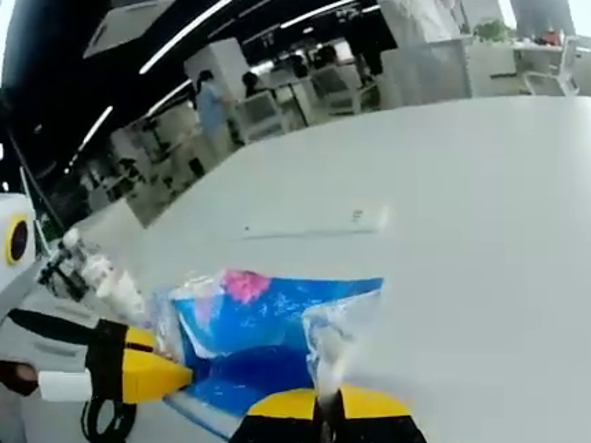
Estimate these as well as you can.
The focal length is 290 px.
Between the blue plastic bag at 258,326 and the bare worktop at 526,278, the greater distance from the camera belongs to the bare worktop.
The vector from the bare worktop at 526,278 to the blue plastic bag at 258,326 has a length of 225 millimetres.
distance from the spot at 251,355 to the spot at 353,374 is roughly 99 millimetres
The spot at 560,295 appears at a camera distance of 160 millimetres.
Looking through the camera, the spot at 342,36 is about 2793 millimetres away.
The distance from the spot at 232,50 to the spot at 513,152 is 5837 millimetres.
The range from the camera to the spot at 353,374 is 199 millimetres.
